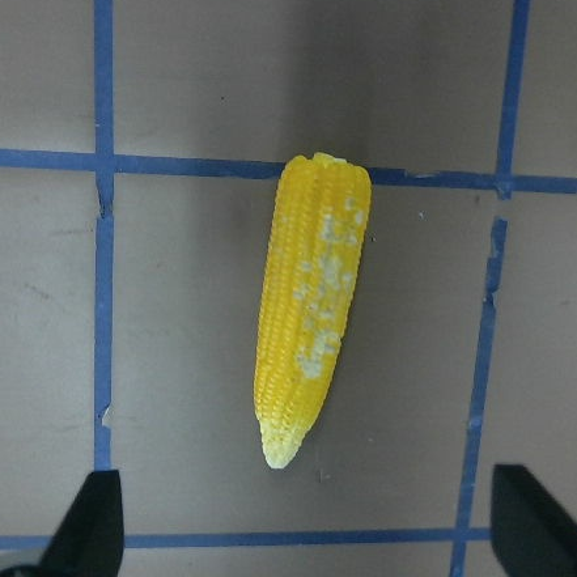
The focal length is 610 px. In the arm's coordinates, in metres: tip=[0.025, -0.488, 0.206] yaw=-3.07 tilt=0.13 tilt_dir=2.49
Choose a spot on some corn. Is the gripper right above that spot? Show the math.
Corn: at (322, 203)
Going straight down, the gripper lands at: (240, 293)
Gap right in the picture: about 0.041 m
Gap up in the picture: about 0.057 m
Picture right, in the arm's axes = (cos(yaw), sin(yaw)) = (cos(-3.07), sin(-3.07)) = (-0.997, -0.072)
Picture up, in the arm's axes = (-sin(yaw), cos(yaw)) = (0.072, -0.997)
Move = gap right * picture right + gap up * picture up = 0.041 * (-0.997, -0.072) + 0.057 * (0.072, -0.997) = (-0.037, -0.060) m
Target = tip + move = (0.025, -0.488) + (-0.037, -0.060) = (-0.012, -0.548) m
Distance to move = sqrt((-0.037)^2 + (-0.060)^2) = 0.070 m
Lined up (within 0.02 m)? 0.070 >= 0.02, so no
